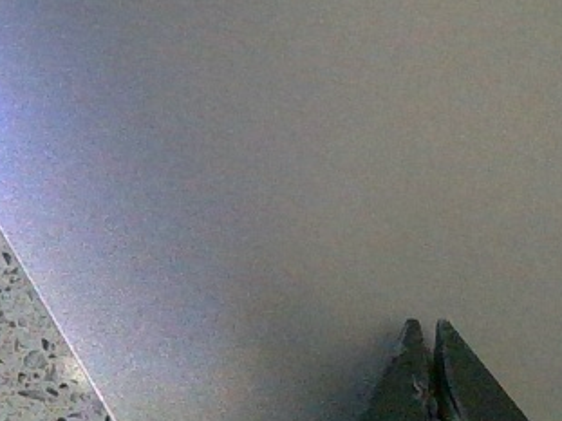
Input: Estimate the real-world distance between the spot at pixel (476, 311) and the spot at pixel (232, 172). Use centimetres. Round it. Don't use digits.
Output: five centimetres
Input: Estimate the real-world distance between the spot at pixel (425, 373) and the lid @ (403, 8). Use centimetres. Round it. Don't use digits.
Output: seven centimetres
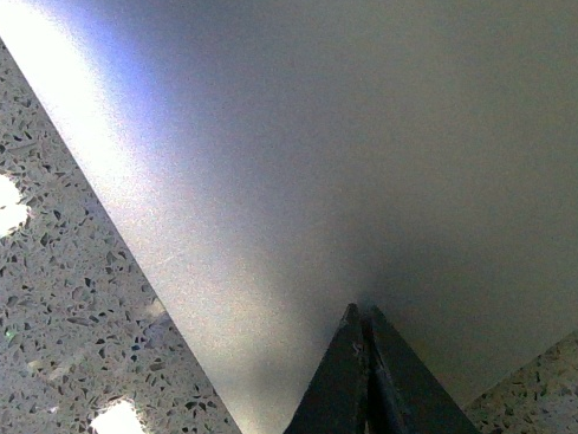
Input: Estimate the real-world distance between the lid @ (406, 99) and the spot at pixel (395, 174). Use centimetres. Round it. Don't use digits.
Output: two centimetres
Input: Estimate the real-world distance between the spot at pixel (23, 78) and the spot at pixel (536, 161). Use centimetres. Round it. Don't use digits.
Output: fourteen centimetres
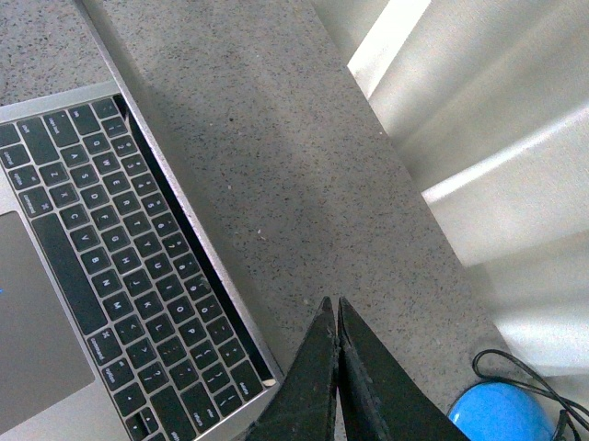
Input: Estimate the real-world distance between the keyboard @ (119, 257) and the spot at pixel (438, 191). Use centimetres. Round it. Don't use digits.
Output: thirty-one centimetres
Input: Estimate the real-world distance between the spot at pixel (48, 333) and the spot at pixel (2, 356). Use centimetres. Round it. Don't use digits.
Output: three centimetres
